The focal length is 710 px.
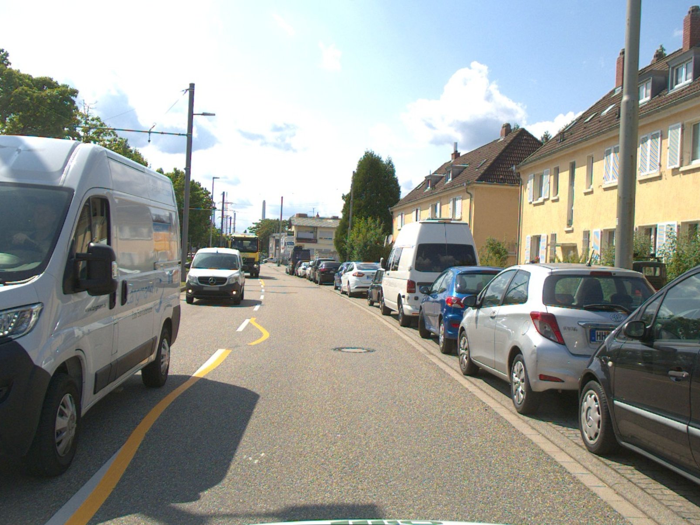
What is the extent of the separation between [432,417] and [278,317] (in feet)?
38.4

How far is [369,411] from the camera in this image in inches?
283

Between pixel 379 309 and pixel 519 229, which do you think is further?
pixel 519 229

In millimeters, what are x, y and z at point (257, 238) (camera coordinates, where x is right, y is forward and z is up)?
(-7278, 55355, 1797)

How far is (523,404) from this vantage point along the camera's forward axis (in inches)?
282

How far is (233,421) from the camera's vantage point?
6666mm

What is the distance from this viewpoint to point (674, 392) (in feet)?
15.0

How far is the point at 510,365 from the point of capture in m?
7.67

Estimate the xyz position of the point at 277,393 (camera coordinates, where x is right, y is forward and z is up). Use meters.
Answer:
(-0.83, 8.09, -1.42)

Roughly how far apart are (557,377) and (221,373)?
448 cm

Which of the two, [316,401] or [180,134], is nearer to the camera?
[316,401]

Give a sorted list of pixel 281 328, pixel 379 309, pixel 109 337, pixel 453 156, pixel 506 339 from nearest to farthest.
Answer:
1. pixel 109 337
2. pixel 506 339
3. pixel 281 328
4. pixel 379 309
5. pixel 453 156

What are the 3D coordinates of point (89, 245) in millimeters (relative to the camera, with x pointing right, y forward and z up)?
(-2063, 5582, 131)

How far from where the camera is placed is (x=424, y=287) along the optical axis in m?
13.8

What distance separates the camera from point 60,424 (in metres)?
4.96

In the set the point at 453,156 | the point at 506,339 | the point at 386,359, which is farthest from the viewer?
the point at 453,156

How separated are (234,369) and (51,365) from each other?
4978mm

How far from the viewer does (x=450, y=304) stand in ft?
38.4

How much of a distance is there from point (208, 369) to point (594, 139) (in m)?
22.4

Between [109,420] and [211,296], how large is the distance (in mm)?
16490

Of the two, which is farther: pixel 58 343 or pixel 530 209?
pixel 530 209

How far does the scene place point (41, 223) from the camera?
8.06m

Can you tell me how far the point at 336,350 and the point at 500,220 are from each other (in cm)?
3381
